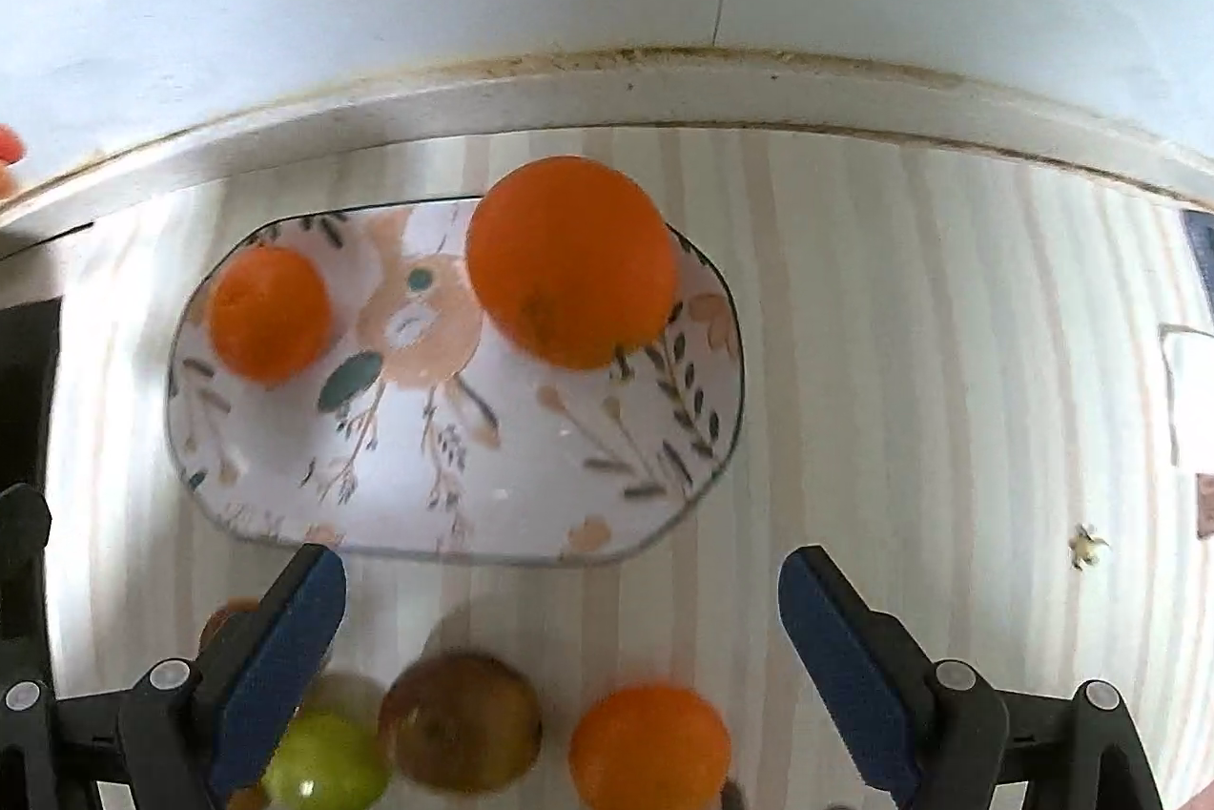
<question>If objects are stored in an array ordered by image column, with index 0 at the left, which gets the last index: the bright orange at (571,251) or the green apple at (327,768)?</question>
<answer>the bright orange</answer>
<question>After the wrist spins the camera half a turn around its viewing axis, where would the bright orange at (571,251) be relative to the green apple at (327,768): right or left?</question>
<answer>left</answer>
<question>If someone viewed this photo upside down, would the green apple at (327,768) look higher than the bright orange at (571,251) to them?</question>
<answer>yes</answer>
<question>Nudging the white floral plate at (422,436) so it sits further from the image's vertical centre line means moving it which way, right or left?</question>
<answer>left</answer>
